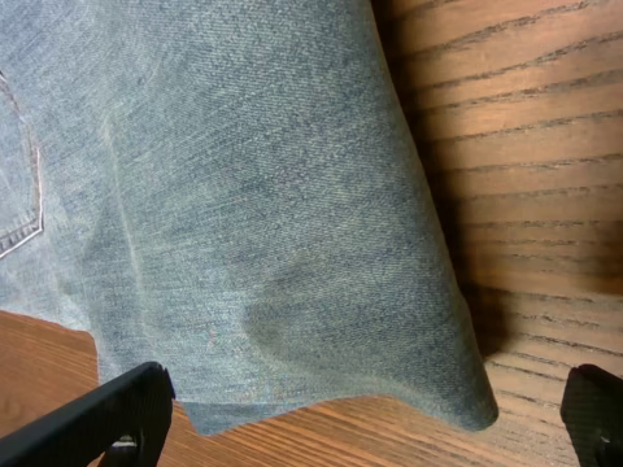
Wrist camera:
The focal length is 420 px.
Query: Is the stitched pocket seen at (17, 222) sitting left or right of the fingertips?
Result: left
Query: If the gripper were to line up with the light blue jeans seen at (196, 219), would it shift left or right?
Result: left
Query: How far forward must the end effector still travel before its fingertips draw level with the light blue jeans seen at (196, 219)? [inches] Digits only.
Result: 2.7
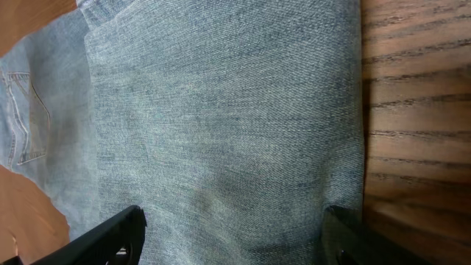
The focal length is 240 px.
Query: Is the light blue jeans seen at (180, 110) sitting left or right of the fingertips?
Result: left
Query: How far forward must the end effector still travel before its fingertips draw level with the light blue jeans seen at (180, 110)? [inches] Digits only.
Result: 1.7
